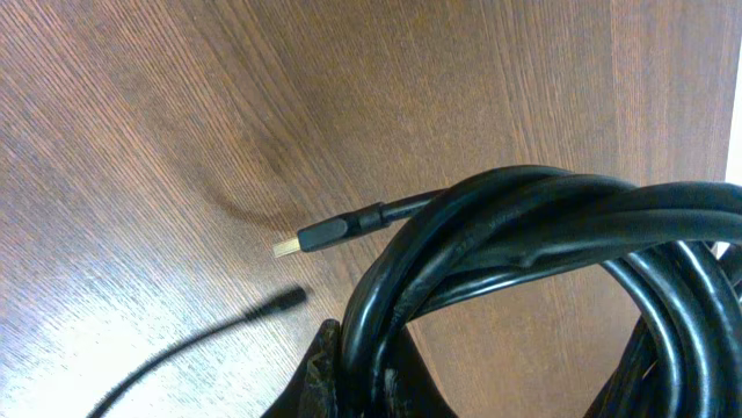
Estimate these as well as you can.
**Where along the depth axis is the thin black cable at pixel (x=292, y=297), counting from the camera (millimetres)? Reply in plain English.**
It's about 281 mm away.

